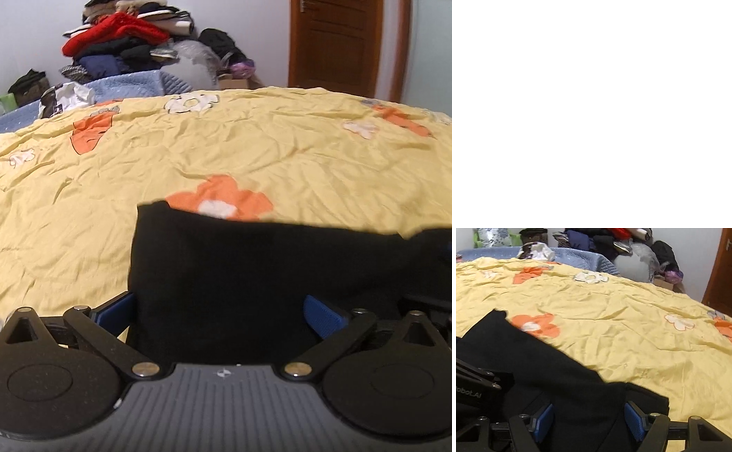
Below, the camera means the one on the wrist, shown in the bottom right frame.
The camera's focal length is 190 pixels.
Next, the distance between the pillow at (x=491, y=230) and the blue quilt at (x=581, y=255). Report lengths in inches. 65.0 inches
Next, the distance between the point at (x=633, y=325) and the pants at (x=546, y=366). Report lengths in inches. 7.3 inches
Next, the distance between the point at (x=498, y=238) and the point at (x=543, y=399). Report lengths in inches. 91.7 inches
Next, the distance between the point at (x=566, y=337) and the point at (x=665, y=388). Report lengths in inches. 6.0 inches
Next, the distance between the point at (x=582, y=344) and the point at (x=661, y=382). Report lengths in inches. 4.6 inches
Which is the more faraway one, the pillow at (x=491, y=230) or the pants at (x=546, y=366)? the pillow
